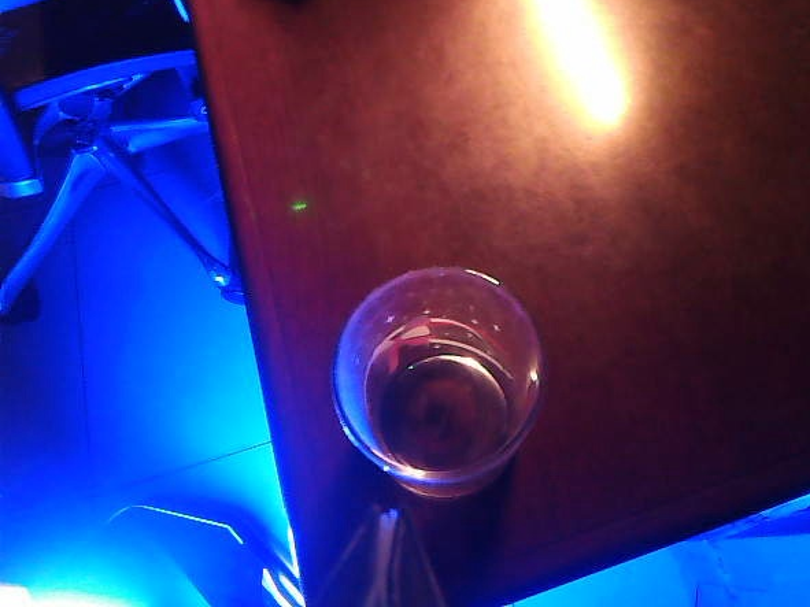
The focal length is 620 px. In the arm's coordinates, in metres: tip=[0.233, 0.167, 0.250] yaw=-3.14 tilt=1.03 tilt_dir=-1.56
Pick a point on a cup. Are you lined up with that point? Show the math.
Cup: at (436, 393)
Spot straight below the gripper: (431, 574)
Gap right in the image ≈ -0.001 m
Gap up in the image ≈ 0.081 m
Image right, in the arm's axes = (cos(yaw), sin(yaw)) = (cos(-3.14), sin(-3.14)) = (-1.000, -0.002)
Image up, in the arm's axes = (-sin(yaw), cos(yaw)) = (0.002, -1.000)
Move = gap right × image right + gap up × image up = -0.001 × (-1.000, -0.002) + 0.081 × (0.002, -1.000) = (0.001, -0.081) m
Target = tip + move = (0.233, 0.167) + (0.001, -0.081) = (0.234, 0.086) m
Distance to move = √(0.001² + (-0.081)²) = 0.081 m
Lined up (within 0.02 m)? 0.081 ≥ 0.02, so no
